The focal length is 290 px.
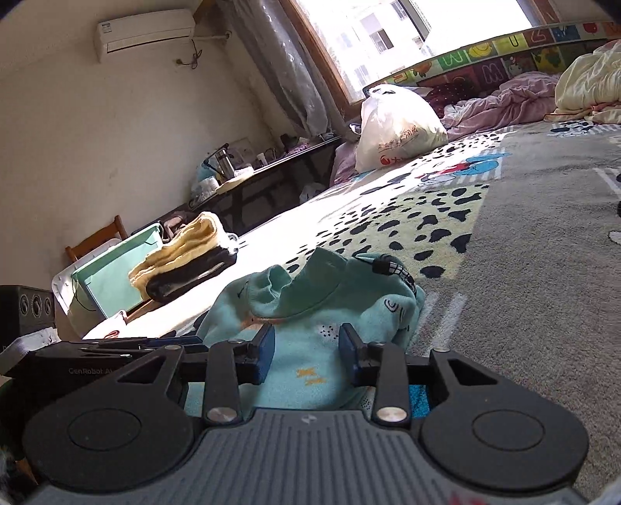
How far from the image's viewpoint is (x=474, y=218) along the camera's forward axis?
27.7 centimetres

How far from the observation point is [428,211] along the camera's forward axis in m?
0.365

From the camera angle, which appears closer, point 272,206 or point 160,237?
point 160,237

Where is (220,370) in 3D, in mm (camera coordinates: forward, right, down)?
(74, -24, 30)

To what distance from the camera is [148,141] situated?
63.49 inches

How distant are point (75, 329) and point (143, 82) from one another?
67.61 inches

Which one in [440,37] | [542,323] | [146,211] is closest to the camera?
[542,323]

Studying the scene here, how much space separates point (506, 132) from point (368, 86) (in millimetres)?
1066

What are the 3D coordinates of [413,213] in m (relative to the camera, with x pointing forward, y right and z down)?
(0.379, 0.147, -0.068)

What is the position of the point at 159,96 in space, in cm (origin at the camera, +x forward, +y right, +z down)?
(164.3, -106.5, -119.8)

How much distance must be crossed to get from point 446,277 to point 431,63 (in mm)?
1520

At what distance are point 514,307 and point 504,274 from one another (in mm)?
43

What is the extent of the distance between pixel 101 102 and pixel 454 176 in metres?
2.121

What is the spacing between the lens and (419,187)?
50.5cm

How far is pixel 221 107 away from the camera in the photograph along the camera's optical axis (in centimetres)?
195.8

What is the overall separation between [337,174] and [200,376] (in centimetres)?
130.5

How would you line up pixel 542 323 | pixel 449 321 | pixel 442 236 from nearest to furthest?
pixel 542 323 < pixel 449 321 < pixel 442 236

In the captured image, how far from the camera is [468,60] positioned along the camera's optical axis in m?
1.018

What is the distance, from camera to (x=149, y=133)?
1.616m

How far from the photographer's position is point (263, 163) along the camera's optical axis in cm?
190.8

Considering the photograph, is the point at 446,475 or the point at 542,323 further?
the point at 542,323

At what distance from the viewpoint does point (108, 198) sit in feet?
4.767

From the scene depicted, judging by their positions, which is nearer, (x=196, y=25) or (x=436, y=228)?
(x=436, y=228)
